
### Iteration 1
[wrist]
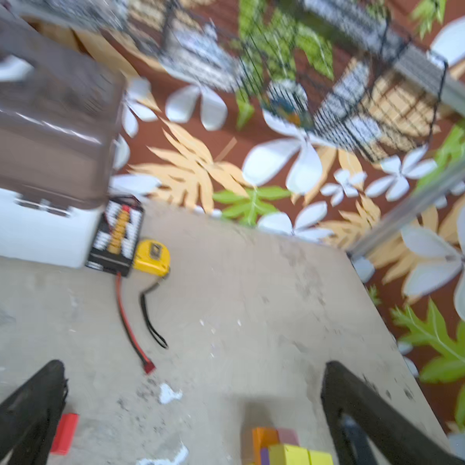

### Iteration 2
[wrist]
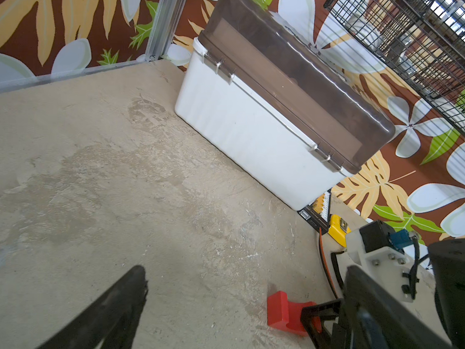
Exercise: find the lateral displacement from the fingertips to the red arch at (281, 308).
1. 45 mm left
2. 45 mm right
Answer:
2
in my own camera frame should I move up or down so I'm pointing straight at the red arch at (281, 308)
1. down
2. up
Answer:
1
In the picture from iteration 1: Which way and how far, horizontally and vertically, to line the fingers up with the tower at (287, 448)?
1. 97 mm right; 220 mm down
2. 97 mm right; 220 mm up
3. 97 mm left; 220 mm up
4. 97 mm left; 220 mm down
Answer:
1
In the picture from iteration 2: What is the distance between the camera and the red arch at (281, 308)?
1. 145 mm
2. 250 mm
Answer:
2
